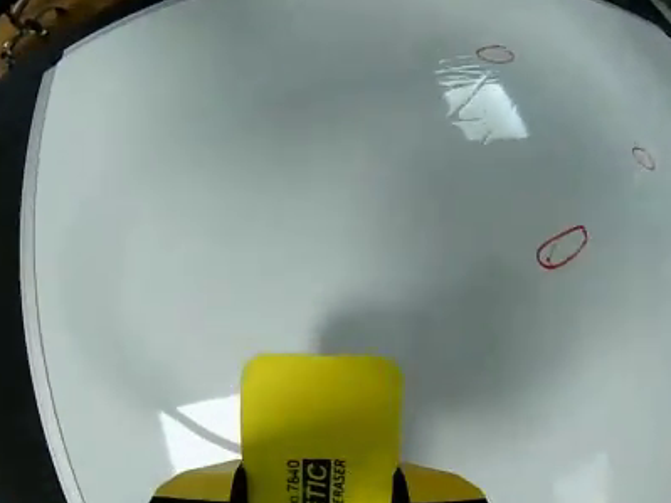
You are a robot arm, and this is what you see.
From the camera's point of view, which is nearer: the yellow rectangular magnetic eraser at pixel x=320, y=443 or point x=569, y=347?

Going with the yellow rectangular magnetic eraser at pixel x=320, y=443.

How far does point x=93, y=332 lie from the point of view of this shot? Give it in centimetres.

Approximately 17.0cm.

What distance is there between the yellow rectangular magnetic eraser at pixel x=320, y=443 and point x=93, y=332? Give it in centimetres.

Just about 16.3cm.

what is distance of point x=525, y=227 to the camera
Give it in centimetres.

Roughly 19.3cm.

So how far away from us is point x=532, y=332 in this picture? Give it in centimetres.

Looks like 17.7cm.

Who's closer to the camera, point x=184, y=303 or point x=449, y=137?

Looks like point x=184, y=303.

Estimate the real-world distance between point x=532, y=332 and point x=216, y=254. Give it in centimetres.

Roughly 18.2cm.

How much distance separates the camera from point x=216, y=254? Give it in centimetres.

That's 18.4cm.

